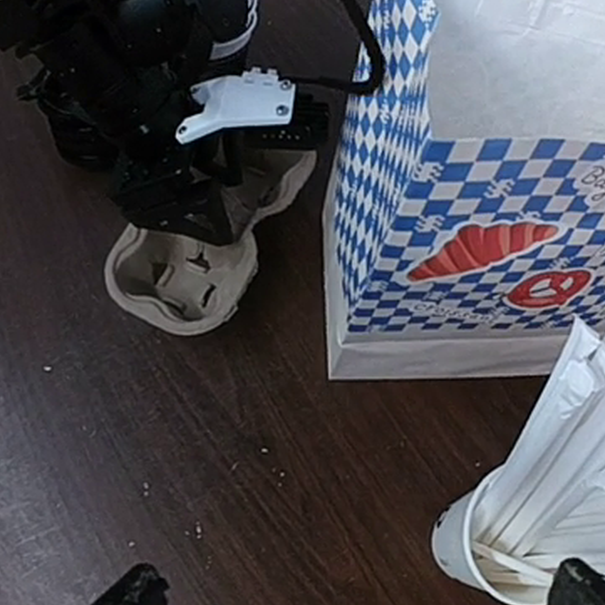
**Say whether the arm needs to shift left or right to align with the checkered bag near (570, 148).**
right

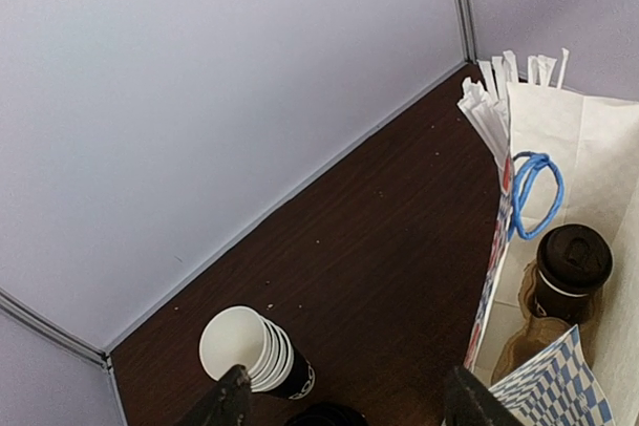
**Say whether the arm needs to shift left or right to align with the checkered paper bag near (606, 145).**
right

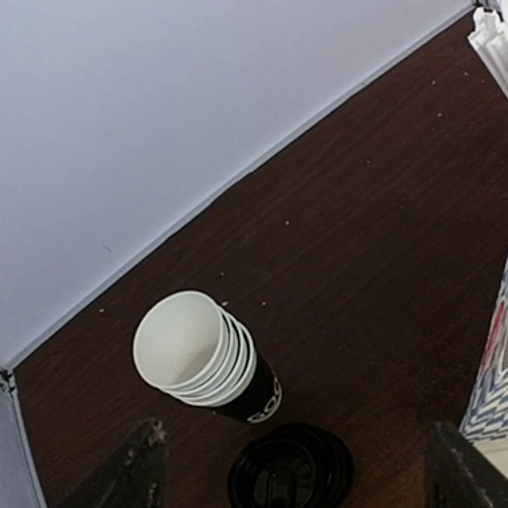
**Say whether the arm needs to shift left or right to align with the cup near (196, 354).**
left

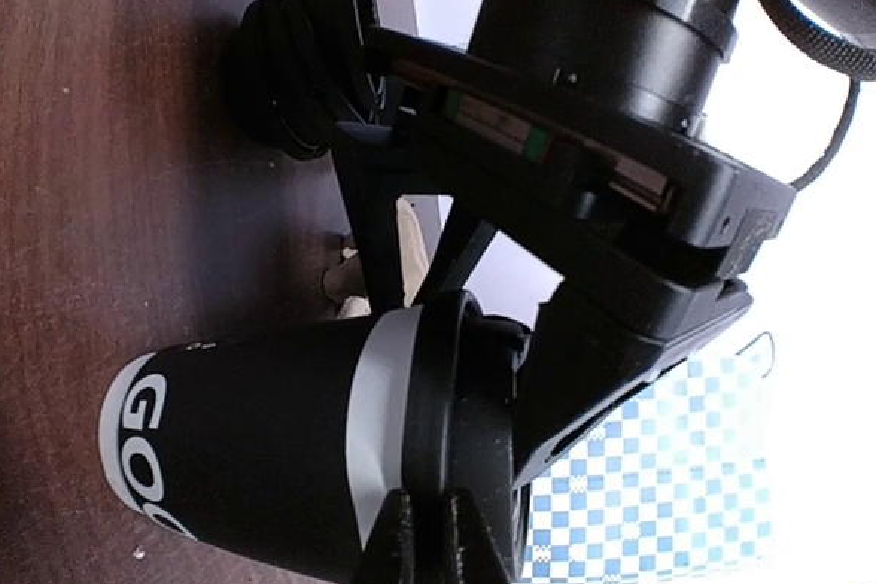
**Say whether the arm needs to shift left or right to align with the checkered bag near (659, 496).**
right

